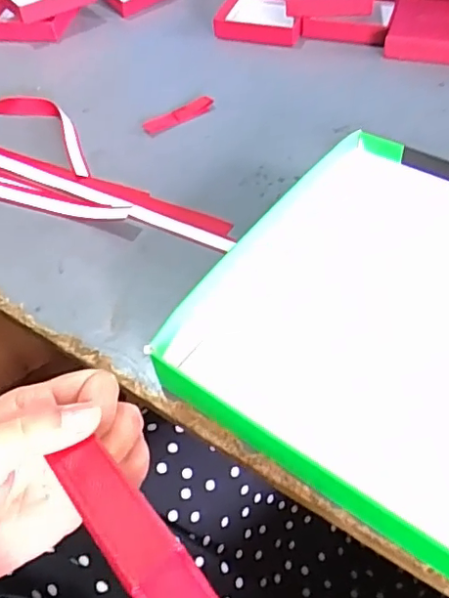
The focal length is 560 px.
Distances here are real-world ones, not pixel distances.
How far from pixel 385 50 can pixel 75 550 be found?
21.19 inches

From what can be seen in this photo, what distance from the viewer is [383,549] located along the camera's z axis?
0.291 m

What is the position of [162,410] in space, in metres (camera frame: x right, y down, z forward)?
(-0.038, 0.069, 0.349)

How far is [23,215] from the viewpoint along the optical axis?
1.537ft

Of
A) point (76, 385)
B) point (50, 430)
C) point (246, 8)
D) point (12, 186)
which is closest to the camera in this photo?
point (50, 430)

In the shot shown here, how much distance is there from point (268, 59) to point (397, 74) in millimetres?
143

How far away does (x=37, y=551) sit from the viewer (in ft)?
0.883

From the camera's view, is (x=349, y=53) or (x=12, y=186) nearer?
(x=12, y=186)

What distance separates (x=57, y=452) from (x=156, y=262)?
209mm

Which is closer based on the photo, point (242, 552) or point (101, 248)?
point (101, 248)

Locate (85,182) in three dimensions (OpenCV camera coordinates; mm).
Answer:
(-119, -100, 483)

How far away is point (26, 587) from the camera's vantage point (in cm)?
38.7

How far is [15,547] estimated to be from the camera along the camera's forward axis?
0.263 m

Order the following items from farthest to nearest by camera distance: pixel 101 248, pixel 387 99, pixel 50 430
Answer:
pixel 387 99 → pixel 101 248 → pixel 50 430

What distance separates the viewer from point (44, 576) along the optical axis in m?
0.390

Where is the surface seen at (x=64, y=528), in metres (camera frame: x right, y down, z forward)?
(-0.077, 0.110, 0.275)

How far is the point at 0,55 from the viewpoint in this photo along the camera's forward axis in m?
0.654

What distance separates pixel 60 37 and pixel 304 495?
0.576m

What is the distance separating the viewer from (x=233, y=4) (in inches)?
25.84

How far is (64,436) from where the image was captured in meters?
0.237

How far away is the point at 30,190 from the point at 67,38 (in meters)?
0.266

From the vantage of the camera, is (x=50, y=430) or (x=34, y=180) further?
(x=34, y=180)

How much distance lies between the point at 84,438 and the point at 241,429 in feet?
0.328
